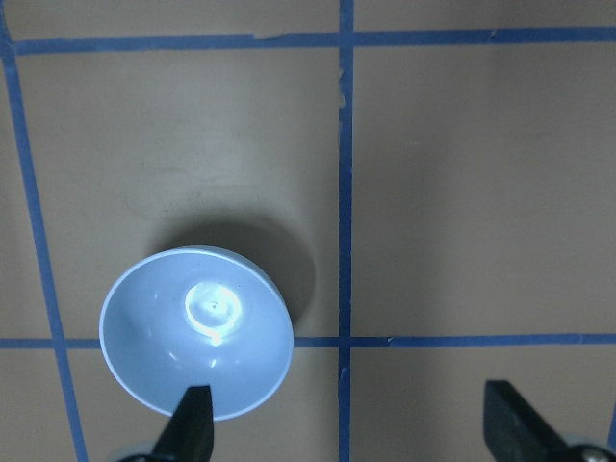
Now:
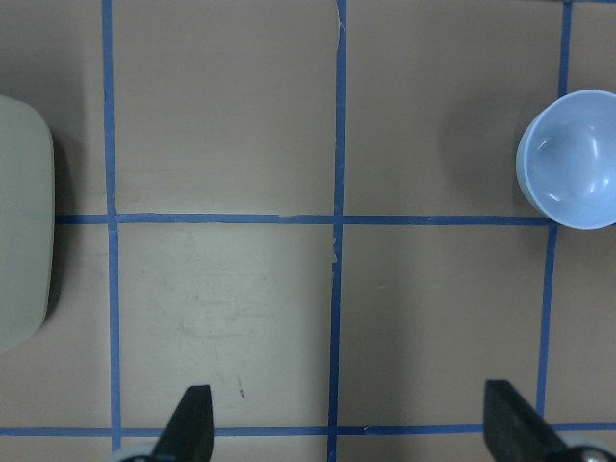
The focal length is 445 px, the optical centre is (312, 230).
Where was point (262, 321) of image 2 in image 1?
[240, 194]
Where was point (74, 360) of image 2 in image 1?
out of view
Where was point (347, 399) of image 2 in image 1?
[366, 302]
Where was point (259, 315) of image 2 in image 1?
[235, 184]
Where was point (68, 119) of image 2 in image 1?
out of view
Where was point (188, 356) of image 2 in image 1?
[139, 245]
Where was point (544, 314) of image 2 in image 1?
out of view
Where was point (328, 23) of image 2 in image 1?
out of view
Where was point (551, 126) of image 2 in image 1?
out of view
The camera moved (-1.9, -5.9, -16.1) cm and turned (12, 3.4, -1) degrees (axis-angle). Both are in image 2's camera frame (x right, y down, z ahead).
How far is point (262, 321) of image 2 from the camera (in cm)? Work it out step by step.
Same point in image 1: (240, 194)
Lens distortion: small
Without the rotation = (240, 194) rotated by (-12, -3.4, 1) degrees = (212, 286)
Shift in x = 212 - 262 = -50 px
Pixels from centre = 212 - 312 = -100 px
Depth = (focal length · move right - pixels from centre · move ahead) / shift = (445 · (-1.9) - (-100) · (-16.1)) / (-50) = (-845.5 - 1610) / (-50) = -2455.5 / (-50) = 49.1 cm
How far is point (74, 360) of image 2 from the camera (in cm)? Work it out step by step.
Same point in image 1: out of view, so can't triangulate
Depth ≈ 48.6 cm
